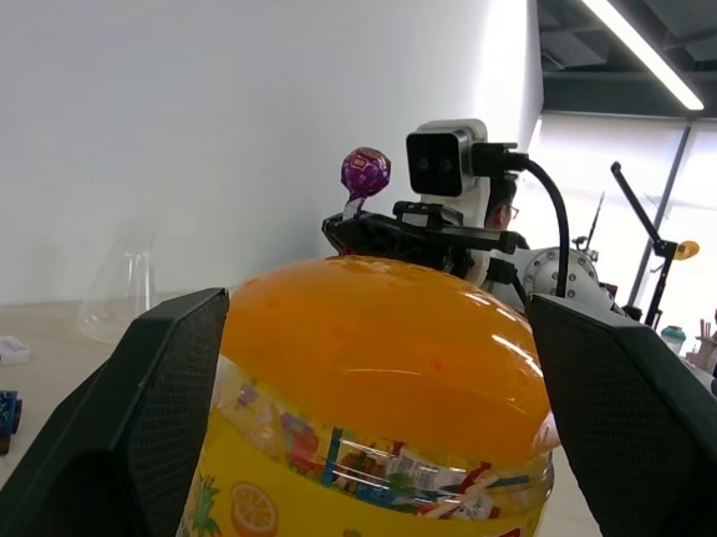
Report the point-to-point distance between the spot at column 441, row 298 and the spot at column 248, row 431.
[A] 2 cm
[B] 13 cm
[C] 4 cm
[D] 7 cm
D
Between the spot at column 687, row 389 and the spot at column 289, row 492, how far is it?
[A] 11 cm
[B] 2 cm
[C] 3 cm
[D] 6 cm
A
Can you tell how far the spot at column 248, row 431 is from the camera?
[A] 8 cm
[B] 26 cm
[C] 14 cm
C
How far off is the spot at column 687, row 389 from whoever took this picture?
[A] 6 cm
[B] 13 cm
A
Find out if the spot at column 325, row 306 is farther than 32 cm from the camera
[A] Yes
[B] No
B
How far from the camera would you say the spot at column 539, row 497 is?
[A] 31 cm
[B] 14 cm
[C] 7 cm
B
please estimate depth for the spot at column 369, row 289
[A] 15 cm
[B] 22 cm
A
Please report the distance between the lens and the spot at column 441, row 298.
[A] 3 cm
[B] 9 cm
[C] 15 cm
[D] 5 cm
C
